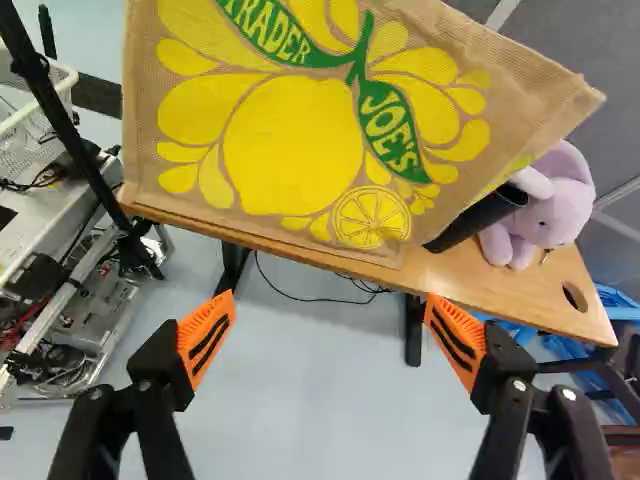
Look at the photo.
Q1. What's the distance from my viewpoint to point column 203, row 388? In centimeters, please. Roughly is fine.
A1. Somewhere near 80 centimeters.

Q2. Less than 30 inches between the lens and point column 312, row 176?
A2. yes

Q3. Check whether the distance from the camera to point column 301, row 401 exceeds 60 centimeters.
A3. yes

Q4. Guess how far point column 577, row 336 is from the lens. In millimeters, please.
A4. Looks like 512 millimeters.

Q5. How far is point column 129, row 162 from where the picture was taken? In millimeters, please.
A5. 285 millimeters, roughly.

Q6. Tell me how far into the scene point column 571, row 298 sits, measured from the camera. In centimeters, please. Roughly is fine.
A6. The camera is 61 centimeters from point column 571, row 298.

